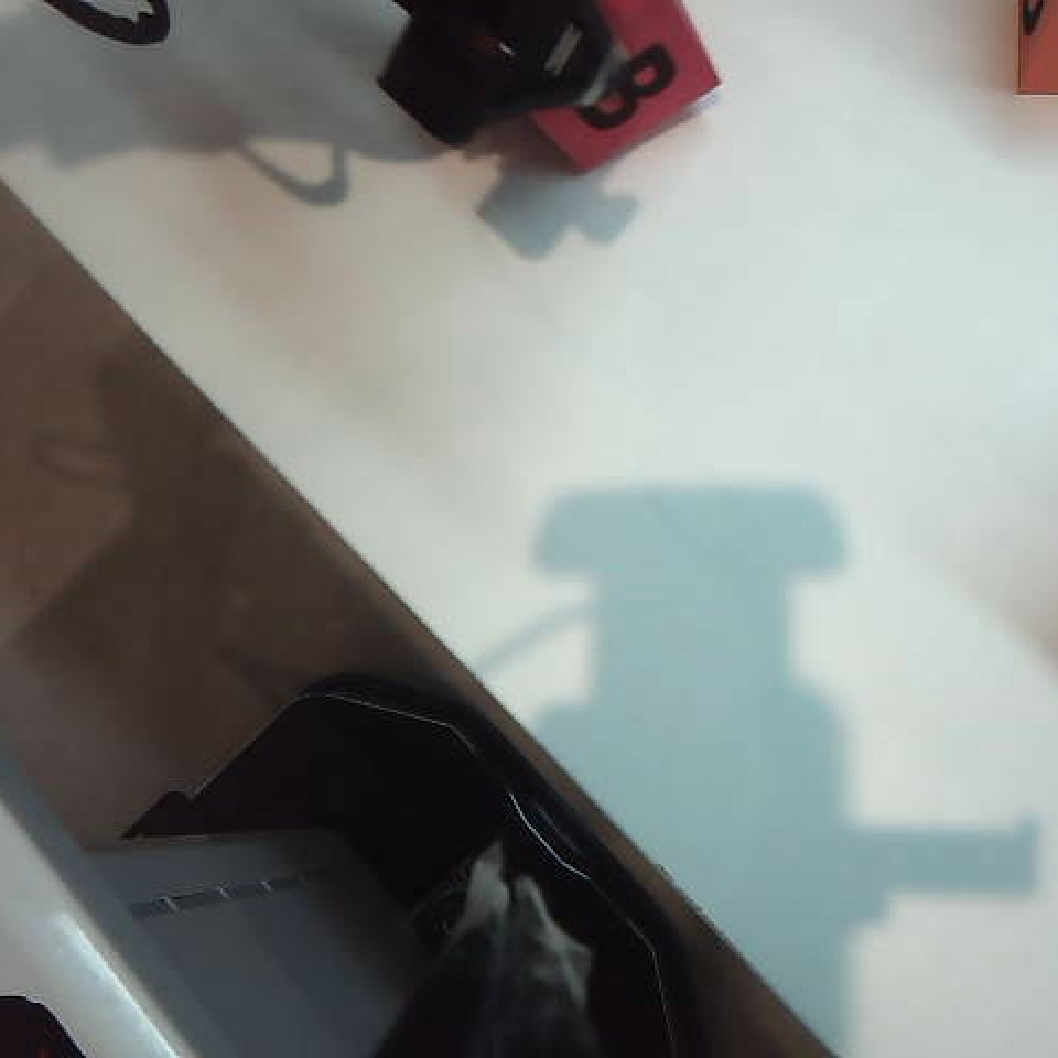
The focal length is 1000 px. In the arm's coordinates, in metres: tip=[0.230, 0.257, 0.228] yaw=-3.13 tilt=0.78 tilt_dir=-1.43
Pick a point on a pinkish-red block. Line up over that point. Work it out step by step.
Pinkish-red block: pixel (666, 76)
Where the gripper would land: (663, 806)
Offset right in the image: about 0.001 m
Offset up in the image: about 0.211 m
Image right, in the arm's axes = (cos(yaw), sin(yaw)) = (cos(-3.13), sin(-3.13)) = (-1.000, -0.012)
Image up, in the arm's axes = (-sin(yaw), cos(yaw)) = (0.012, -1.000)
Move = offset right * image right + offset up * image up = 0.001 * (-1.000, -0.012) + 0.211 * (0.012, -1.000) = (0.002, -0.211) m
Goal = tip + move = (0.230, 0.257) + (0.002, -0.211) = (0.232, 0.046) m
Distance to move = sqrt(0.002^2 + (-0.211)^2) = 0.211 m
Lined up already (within 0.02 m)? 0.211 >= 0.02, so no
